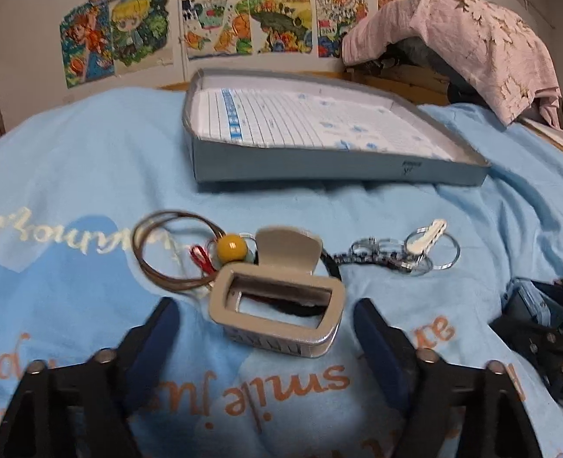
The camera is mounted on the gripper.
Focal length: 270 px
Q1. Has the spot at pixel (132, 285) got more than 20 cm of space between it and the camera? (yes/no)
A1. No

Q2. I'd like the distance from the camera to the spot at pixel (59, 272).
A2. 10.1 cm

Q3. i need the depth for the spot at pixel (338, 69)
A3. 100.6 cm

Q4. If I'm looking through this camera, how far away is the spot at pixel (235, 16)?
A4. 78.8 cm

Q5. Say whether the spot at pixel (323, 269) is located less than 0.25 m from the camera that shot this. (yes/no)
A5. Yes

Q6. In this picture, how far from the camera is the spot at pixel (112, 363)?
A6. 6.2 cm

